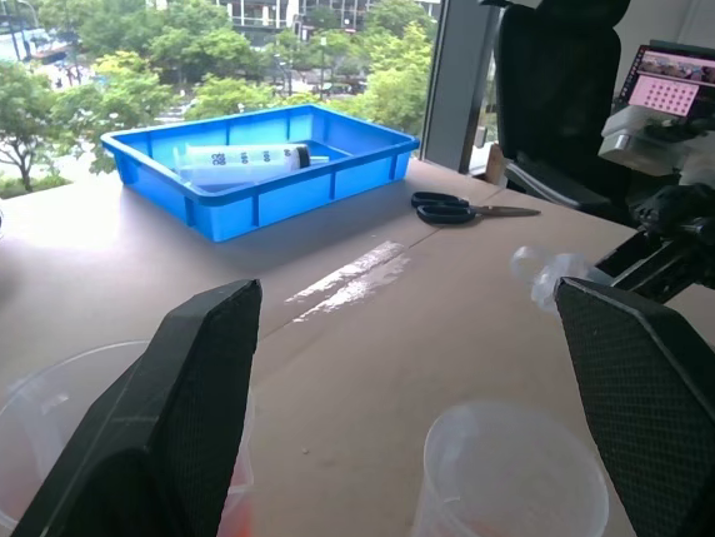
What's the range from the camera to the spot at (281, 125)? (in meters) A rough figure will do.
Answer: 0.71 meters
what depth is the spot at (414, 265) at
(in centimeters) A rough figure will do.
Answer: 47 centimeters
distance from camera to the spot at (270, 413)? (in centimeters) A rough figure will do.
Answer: 31 centimeters
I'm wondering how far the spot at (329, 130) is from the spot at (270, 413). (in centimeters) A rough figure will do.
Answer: 51 centimeters
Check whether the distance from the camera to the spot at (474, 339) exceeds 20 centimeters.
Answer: yes
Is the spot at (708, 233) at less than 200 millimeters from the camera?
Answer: no
